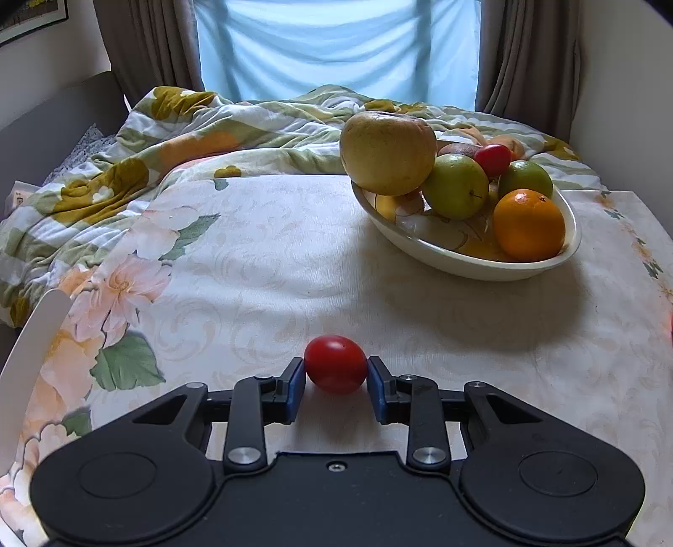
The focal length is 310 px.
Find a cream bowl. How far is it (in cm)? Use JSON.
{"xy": [462, 262], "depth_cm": 17.3}
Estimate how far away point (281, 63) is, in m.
1.140
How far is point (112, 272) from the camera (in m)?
0.228
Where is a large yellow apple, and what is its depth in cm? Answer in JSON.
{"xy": [387, 152], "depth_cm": 18.5}
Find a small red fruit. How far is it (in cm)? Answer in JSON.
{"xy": [334, 374], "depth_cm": 13.5}
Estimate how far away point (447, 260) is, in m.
0.177
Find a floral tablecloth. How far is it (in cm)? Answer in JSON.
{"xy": [251, 273], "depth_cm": 21.7}
